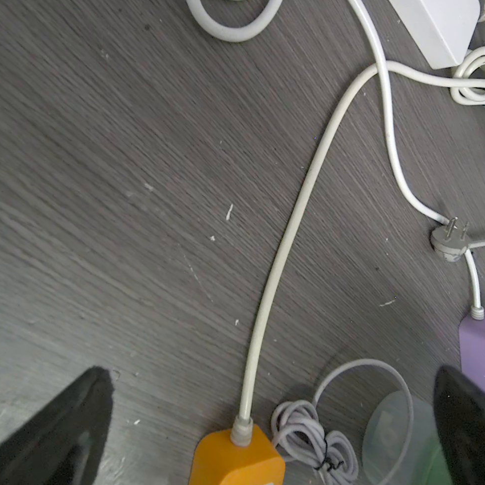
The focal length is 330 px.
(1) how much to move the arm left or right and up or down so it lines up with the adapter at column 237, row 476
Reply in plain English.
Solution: Slide 15 mm left and 126 mm down.
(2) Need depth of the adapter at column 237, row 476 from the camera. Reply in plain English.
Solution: Somewhere near 186 mm.
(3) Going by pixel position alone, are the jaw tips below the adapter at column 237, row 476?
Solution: No.
